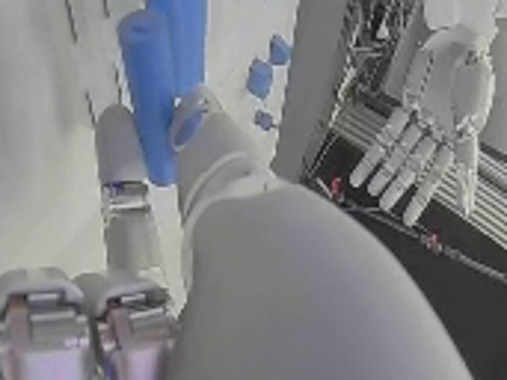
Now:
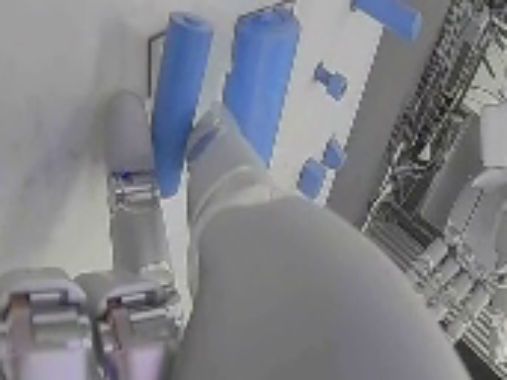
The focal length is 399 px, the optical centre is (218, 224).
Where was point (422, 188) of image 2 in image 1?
[384, 65]
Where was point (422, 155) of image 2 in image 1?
[380, 33]
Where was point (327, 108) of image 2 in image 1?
[260, 8]
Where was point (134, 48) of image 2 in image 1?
[54, 4]
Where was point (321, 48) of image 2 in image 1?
out of view
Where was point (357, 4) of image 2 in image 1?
out of view
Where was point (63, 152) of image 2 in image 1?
[11, 114]
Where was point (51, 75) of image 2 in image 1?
out of view
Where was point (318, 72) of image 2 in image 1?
out of view
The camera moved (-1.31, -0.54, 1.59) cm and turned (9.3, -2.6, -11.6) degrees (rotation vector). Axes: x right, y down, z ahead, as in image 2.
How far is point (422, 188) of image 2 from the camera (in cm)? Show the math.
In image 1: (384, 65)
Lens distortion: too large to triangulate
Depth ≈ 86.5 cm
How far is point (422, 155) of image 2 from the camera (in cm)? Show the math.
In image 1: (380, 33)
Lens distortion: too large to triangulate
Depth ≈ 84.2 cm
